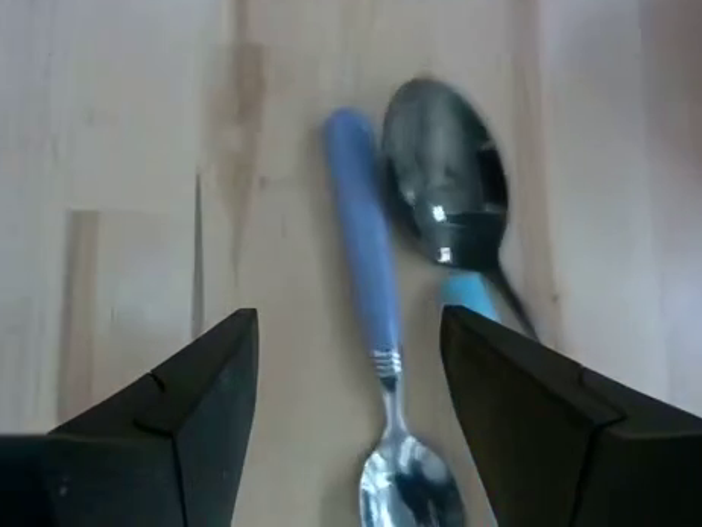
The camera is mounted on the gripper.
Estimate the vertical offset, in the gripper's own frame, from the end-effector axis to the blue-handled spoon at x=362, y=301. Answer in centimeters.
down by 2.2 cm
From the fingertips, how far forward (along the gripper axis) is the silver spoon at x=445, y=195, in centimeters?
7.0 cm
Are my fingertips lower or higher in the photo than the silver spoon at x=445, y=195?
lower
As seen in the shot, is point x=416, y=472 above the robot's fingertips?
no
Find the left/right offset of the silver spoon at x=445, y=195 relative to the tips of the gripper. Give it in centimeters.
right by 3.5 cm
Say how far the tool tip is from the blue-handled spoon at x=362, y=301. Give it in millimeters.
65 mm
